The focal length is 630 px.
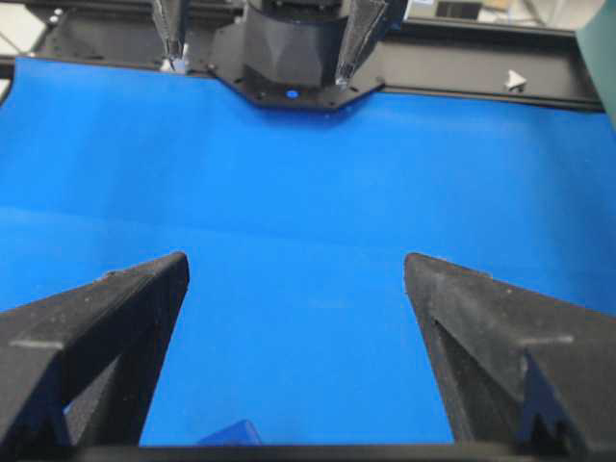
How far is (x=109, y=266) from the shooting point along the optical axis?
1.692 ft

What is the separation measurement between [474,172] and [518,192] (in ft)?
0.152

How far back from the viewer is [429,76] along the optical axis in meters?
0.749

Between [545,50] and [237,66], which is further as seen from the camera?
[545,50]

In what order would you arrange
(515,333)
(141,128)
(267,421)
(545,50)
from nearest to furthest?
(515,333)
(267,421)
(141,128)
(545,50)

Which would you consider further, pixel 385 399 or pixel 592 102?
pixel 592 102

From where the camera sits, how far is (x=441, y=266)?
0.445 ft

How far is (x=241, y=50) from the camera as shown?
2.373 ft

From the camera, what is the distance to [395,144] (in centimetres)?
65.2

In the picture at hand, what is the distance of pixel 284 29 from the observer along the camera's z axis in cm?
64.6

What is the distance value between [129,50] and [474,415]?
2.414 ft

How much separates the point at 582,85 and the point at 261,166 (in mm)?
426

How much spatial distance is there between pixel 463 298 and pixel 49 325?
7.1 centimetres

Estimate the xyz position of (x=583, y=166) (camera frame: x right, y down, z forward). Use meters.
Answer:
(0.292, -0.076, 0.651)

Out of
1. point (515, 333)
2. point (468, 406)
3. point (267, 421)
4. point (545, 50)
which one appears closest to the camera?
point (515, 333)

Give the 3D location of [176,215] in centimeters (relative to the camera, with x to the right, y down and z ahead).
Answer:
(-11.4, -2.2, 56.2)

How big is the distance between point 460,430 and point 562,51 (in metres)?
0.813

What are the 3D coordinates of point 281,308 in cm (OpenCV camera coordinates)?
(-1.8, 5.6, 50.2)

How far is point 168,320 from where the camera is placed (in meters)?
0.142

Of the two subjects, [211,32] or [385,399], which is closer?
[385,399]

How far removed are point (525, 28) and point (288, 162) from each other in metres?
0.412

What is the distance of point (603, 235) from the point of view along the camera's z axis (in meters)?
0.587

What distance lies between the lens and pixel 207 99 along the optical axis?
2.230ft
